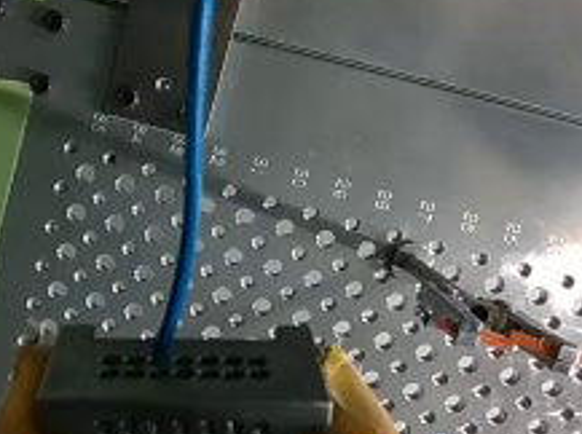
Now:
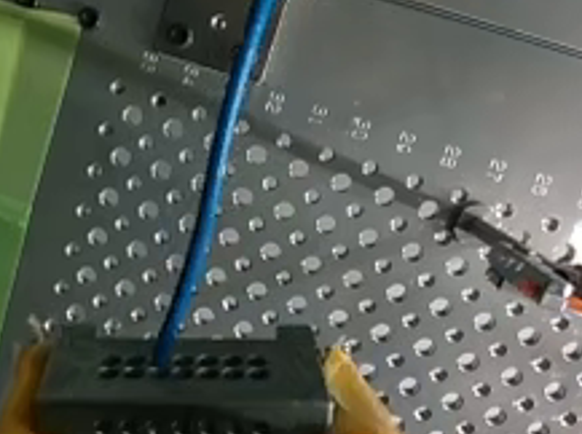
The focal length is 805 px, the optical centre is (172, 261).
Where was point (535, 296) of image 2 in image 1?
[452, 333]
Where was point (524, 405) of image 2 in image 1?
[468, 431]
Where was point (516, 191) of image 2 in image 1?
[446, 229]
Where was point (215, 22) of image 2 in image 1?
[160, 85]
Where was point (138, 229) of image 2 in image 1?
[95, 280]
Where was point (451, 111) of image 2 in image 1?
[382, 158]
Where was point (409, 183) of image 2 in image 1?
[347, 226]
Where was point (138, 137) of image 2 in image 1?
[92, 194]
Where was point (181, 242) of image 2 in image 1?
[138, 289]
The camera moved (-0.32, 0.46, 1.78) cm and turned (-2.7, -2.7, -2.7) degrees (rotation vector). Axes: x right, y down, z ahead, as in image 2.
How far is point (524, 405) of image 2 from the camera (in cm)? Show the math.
Same point in image 1: (468, 431)
Lens distortion: small
Corrected for the turn = (468, 431) rotated by (2.7, 2.7, 2.7) degrees = (501, 409)
Shift in x = 501 - 524 = -23 px
Pixels from centre = 501 - 172 = 329 px
Depth = (focal length * move right - pixels from centre * move ahead) / shift = (805 * (-0.32) - 329 * 1.78) / (-23) = (-257.6 - 585.62) / (-23) = -843.22 / (-23) = 36.7 cm
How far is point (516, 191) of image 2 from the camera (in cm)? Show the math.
Same point in image 1: (446, 229)
Lens distortion: small
Corrected for the turn = (446, 229) rotated by (2.7, 2.7, 2.7) degrees = (492, 204)
Shift in x = 492 - 516 = -24 px
Pixels from centre = 492 - 172 = 320 px
Depth = (focal length * move right - pixels from centre * move ahead) / shift = (805 * (-0.32) - 320 * 1.78) / (-24) = (-257.6 - 569.6) / (-24) = -827.2 / (-24) = 34.5 cm
